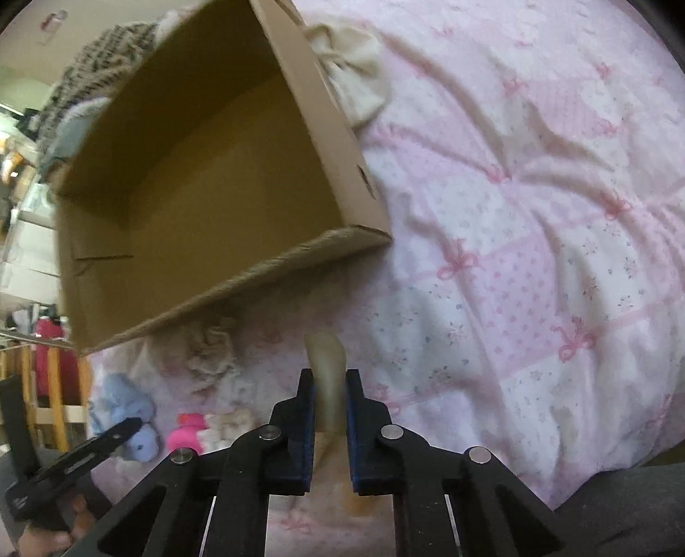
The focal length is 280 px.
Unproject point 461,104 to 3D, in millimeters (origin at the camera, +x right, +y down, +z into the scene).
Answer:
(97, -143, 185)

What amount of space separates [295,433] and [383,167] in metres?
0.179

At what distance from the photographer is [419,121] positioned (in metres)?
0.197

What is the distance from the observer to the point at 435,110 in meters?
0.194

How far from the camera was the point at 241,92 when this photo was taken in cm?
20.0

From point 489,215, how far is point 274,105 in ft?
0.585

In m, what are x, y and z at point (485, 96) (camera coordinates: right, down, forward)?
(0.114, -0.148, 0.172)

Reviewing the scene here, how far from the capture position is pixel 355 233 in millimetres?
94

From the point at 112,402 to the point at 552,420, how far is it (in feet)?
1.127

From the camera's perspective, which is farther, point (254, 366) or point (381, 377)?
point (254, 366)

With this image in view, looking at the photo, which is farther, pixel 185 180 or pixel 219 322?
pixel 185 180

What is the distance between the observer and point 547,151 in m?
0.144

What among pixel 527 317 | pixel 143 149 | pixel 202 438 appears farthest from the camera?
pixel 143 149

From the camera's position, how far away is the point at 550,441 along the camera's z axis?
98 millimetres

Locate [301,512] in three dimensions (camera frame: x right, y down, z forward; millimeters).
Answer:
(-23, 138, 125)

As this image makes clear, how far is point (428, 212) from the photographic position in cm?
16.4

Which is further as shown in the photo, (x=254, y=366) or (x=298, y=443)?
(x=254, y=366)

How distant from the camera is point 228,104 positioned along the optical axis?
0.682 feet

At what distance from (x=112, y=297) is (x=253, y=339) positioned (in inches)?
7.24

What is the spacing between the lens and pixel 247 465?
0.181 ft

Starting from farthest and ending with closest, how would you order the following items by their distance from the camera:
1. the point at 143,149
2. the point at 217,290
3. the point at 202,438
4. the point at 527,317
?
the point at 143,149 > the point at 202,438 > the point at 527,317 > the point at 217,290

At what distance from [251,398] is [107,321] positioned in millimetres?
184

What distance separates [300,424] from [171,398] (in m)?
0.211
